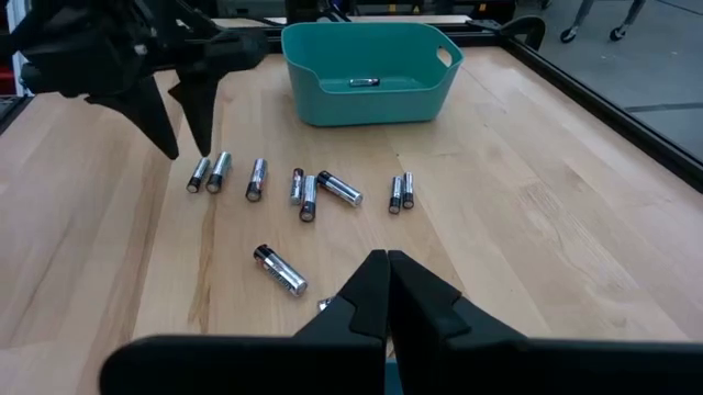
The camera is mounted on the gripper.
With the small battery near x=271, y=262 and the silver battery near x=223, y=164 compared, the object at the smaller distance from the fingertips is the small battery.
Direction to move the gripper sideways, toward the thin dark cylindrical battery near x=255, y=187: left.
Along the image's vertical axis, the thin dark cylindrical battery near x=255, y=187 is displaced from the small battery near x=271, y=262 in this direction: up.
